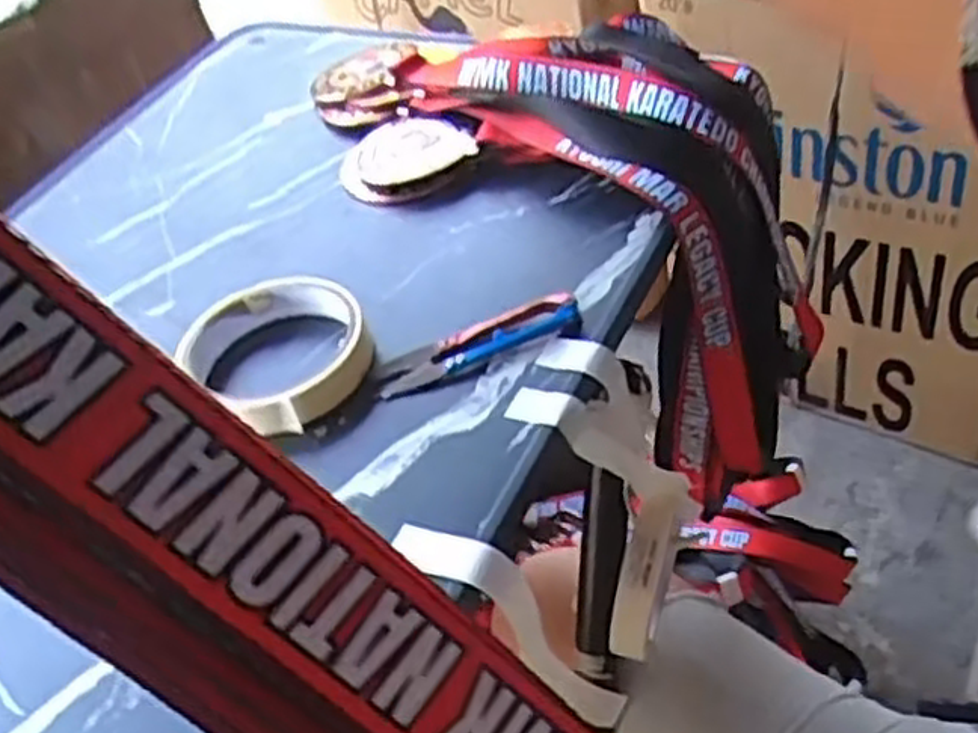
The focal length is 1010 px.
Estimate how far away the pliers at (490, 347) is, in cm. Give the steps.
Opposite edges: (382, 383), (578, 308)
True size across the line of sight ~ 9.9 cm
Size in the image = sqrt((578 - 382)**2 + (383 - 308)**2) = 210 px
Depth = focal length * true size / size in the image = 1010 * 9.9 / 210 = 47.6 cm
